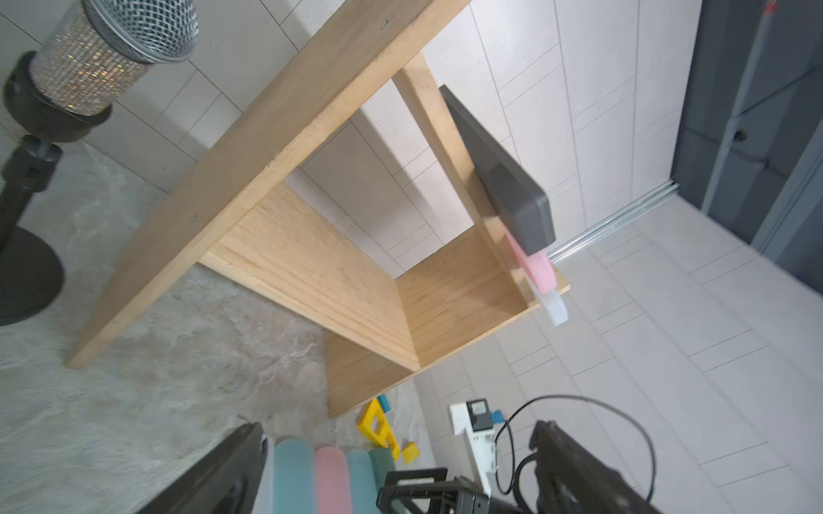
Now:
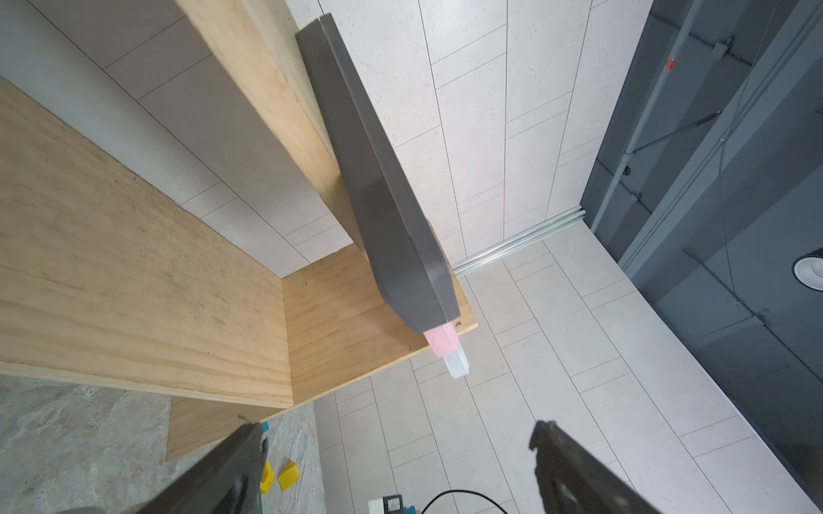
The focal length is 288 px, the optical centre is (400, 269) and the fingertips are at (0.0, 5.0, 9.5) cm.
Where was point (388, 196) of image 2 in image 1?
[506, 169]
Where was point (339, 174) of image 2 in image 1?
[473, 168]
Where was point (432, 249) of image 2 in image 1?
[537, 189]
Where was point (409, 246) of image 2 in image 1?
[524, 188]
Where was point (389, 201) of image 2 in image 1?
[508, 171]
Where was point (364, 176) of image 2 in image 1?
[489, 164]
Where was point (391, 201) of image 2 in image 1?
[508, 171]
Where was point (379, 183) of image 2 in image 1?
[500, 166]
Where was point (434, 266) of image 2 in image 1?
[540, 196]
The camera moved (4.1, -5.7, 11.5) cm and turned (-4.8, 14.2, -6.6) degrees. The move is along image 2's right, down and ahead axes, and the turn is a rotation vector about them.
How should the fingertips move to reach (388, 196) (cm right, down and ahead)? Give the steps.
In image 1: (506, 169)
Lens distortion: small
With the camera's turn undone = (506, 169) rotated by (4.8, -14.2, 6.6) degrees = (444, 157)
Disparity in x = 444 - 388 = 56 px
Pixels from centre = 444 - 400 = 44 px
Depth = (focal length * move right - pixels from centre * move ahead) / disparity = (288 * 4.1 - 44 * 11.5) / 56 = (1180.8 - 506) / 56 = 674.8 / 56 = 12.0 cm
Right of the camera = (x - centre x) * depth / focal length = (388 - 400) * 12.0 / 288 = -0.5 cm
Down from the camera = (y - centre y) * depth / focal length = (196 - 269) * 12.0 / 288 = -3.0 cm
From the fingertips = (right, down, depth) - fingertips = (-0.5, -3.0, 12.0) - (0.0, 5.0, 9.5) = (-0.5, -8.0, 2.5) cm
Would closing now pinch that exact spot? no
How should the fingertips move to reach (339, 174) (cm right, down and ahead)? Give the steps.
In image 1: (473, 168)
Lens distortion: small
With the camera's turn undone = (473, 168) rotated by (4.8, -14.2, 6.6) degrees = (414, 149)
Disparity in x = 414 - 339 = 75 px
Pixels from centre = 414 - 400 = 14 px
Depth = (focal length * move right - pixels from centre * move ahead) / disparity = (288 * 4.1 - 14 * 11.5) / 75 = (1180.8 - 161) / 75 = 1019.8 / 75 = 13.6 cm
Right of the camera ~ -2.9 cm
Down from the camera ~ -4.2 cm
From the fingertips = (right, down, depth) - fingertips = (-2.9, -4.2, 13.6) - (0.0, 5.0, 9.5) = (-2.9, -9.2, 4.1) cm
Would closing now pinch that exact spot? no
